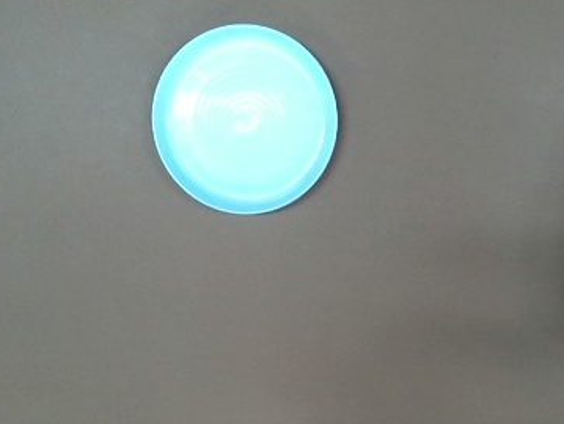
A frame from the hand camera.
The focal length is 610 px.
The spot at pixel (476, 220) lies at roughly 62.0 centimeters from the camera.
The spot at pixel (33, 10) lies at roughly 65.0 centimeters from the camera.
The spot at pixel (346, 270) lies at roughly 64.0 centimeters from the camera.
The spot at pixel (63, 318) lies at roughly 67.9 centimeters from the camera.
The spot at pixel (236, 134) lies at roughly 63.0 centimeters from the camera.
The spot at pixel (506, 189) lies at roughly 61.3 centimeters from the camera.
